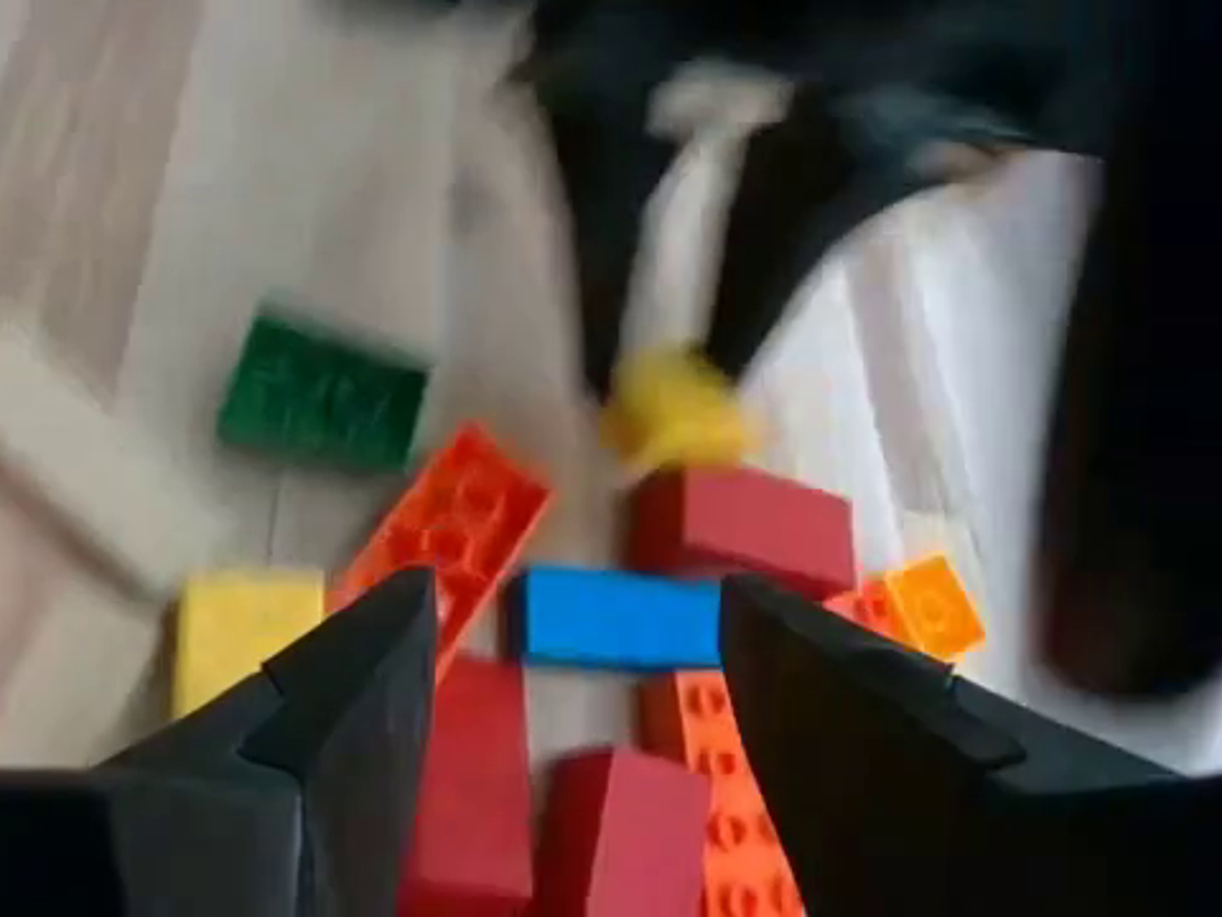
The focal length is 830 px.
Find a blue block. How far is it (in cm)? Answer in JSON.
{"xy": [602, 620], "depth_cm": 22.2}
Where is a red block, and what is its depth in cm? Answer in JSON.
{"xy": [625, 829], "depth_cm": 18.6}
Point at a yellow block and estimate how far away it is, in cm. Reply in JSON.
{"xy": [250, 610], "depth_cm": 17.4}
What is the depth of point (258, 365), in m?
0.21
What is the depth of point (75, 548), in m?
0.19
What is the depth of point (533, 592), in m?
0.22
